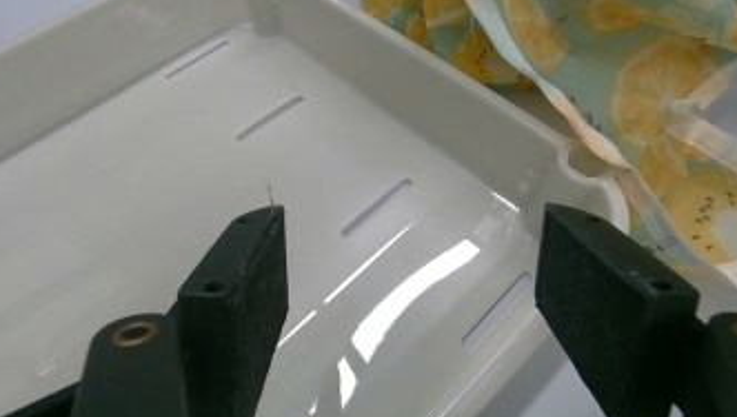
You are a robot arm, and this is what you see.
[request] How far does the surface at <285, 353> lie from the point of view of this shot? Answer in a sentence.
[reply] Its depth is about 15.1 centimetres.
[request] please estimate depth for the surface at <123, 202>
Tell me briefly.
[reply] Estimated at 18.3 centimetres.
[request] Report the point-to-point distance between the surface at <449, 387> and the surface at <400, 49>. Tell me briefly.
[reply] Around 11.7 centimetres.
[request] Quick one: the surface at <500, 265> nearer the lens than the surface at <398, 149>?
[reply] yes
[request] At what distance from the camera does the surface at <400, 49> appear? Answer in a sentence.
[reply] The surface at <400, 49> sits about 17.7 centimetres away.
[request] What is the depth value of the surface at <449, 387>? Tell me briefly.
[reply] Around 14.5 centimetres.
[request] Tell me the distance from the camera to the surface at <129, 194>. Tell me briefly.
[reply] Looks like 18.5 centimetres.
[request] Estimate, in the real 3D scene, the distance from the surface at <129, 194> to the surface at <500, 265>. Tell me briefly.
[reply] Approximately 14.1 centimetres.
